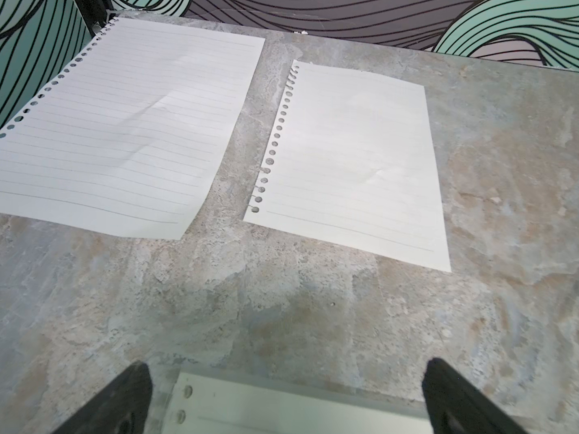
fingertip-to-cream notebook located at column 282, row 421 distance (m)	0.061
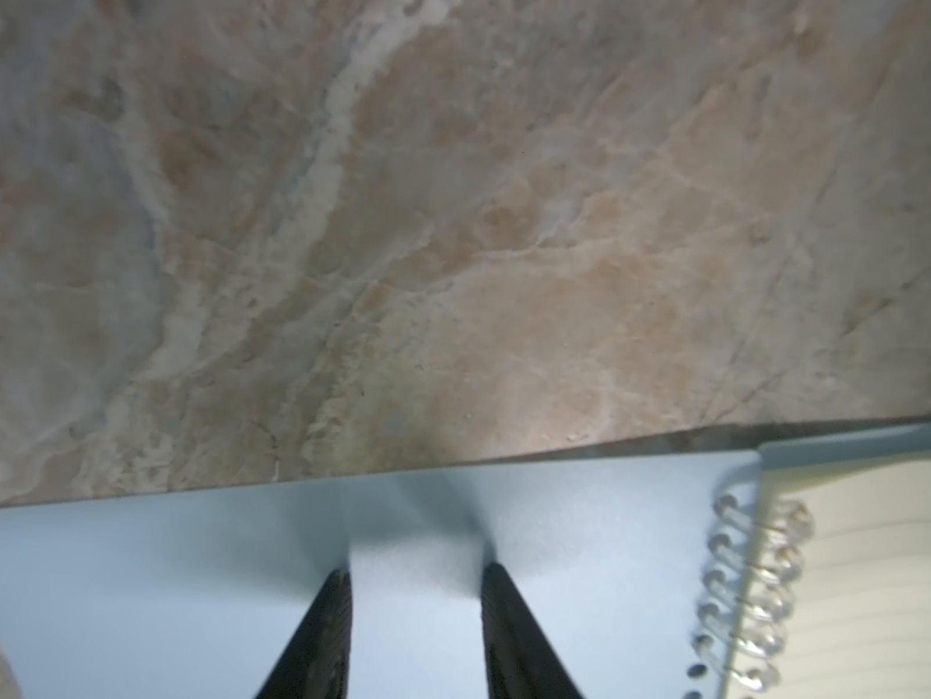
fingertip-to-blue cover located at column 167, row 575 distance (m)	0.060
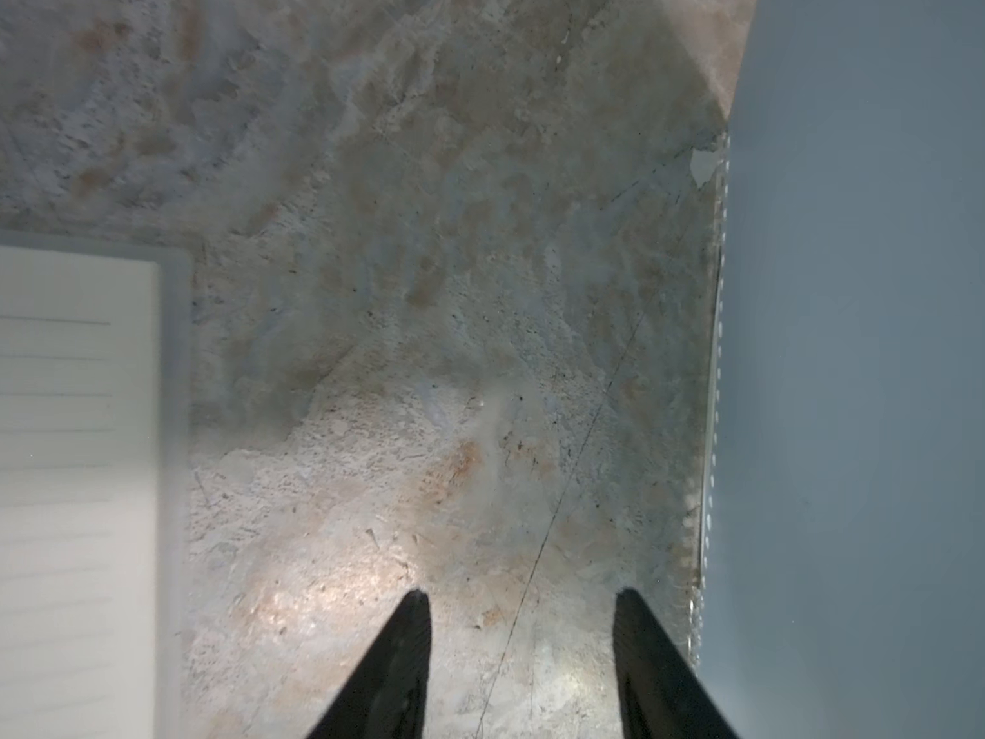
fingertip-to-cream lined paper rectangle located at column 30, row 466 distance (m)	0.130
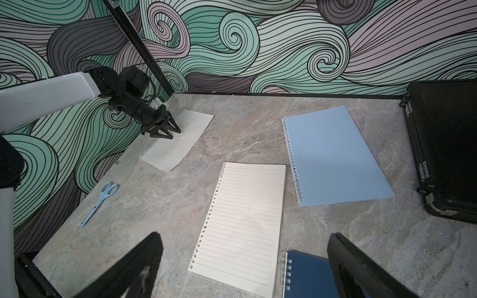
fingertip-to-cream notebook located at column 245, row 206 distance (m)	0.318
